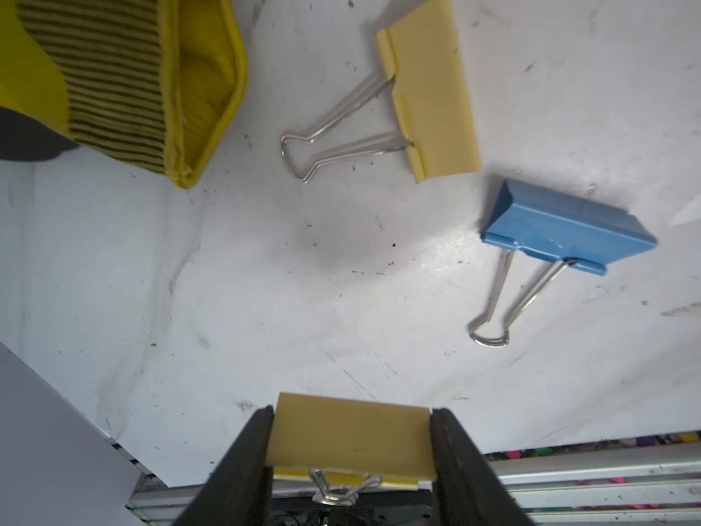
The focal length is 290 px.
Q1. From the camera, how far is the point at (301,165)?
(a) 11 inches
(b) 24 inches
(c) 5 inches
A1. (c) 5 inches

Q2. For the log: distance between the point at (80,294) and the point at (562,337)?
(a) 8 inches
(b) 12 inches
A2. (b) 12 inches

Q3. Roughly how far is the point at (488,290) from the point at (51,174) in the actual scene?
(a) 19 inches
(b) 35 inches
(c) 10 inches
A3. (c) 10 inches

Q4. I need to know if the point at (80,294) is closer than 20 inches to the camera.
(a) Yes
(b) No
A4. (a) Yes

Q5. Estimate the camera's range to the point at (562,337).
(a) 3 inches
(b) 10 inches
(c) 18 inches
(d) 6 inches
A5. (d) 6 inches

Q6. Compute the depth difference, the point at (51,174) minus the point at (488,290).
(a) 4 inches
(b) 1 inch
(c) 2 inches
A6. (b) 1 inch

